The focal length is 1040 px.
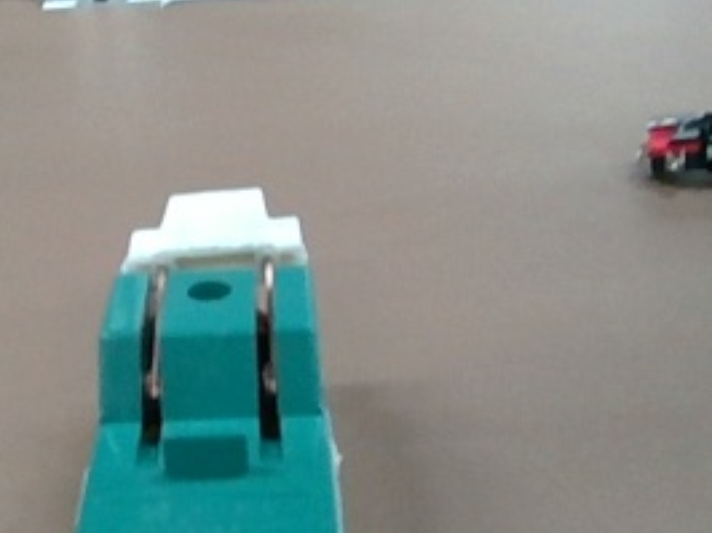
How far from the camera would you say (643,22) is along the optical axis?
0.596 m

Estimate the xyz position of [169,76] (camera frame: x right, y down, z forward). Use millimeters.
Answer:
(-96, -96, 527)

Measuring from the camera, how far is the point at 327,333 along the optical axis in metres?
0.284

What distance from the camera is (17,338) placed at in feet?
0.926

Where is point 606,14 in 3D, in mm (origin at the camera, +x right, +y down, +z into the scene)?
(137, -140, 613)

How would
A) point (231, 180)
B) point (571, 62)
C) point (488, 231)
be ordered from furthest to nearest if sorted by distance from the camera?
point (571, 62)
point (231, 180)
point (488, 231)

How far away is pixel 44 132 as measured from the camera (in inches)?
17.74

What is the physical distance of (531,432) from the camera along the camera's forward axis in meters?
0.241

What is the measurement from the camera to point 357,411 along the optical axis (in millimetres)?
249

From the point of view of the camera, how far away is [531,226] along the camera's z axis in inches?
13.74

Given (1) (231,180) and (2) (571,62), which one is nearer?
(1) (231,180)

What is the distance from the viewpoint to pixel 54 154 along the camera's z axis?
0.424 m

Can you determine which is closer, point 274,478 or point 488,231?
point 274,478

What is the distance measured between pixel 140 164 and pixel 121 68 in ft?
0.500

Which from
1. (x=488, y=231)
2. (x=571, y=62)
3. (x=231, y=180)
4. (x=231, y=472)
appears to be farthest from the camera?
(x=571, y=62)

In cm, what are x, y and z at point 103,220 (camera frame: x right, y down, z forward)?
(-8.9, -1.6, 35.7)

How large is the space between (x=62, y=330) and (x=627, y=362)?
0.151 meters

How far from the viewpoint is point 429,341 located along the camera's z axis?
0.280 m

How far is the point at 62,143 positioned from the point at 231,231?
236mm

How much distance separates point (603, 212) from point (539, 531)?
16.9 cm

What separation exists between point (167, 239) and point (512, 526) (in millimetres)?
93

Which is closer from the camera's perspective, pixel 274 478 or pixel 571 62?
pixel 274 478

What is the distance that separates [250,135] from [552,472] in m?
0.249
